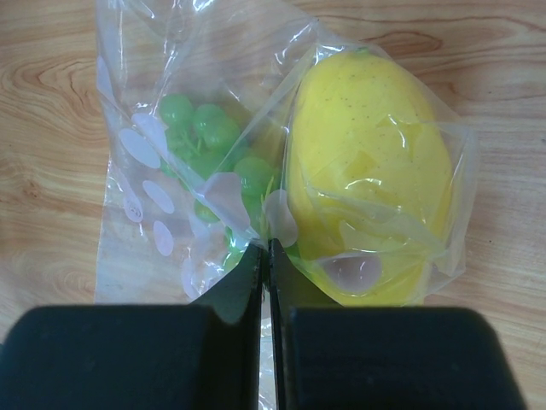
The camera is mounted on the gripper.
(1) Which has the larger distance to the camera, the small yellow lemon at column 372, row 171 or the green grapes at column 204, row 142?
1) the green grapes 2) the small yellow lemon
Solution: 1
(2) Depth to the spot at column 61, row 275, please.
1) 348 mm 2) 520 mm
Solution: 1
(3) Estimate how far from the lens the spot at column 440, row 284 is.
1) 167 mm 2) 249 mm
Solution: 1
(4) Taking depth into account, what's the distance between the spot at column 440, row 284 and the small yellow lemon at column 372, row 171?
1) 78 mm 2) 170 mm 3) 115 mm
Solution: 1
(5) How far into the scene is the spot at column 434, row 161, counting from the camera?
1) 401 mm 2) 135 mm 3) 233 mm 4) 692 mm
Solution: 2
(6) How far apart, point to point, are the spot at column 434, row 161 and the green grapes at column 204, row 142?
1) 52 mm 2) 120 mm 3) 79 mm
Solution: 2
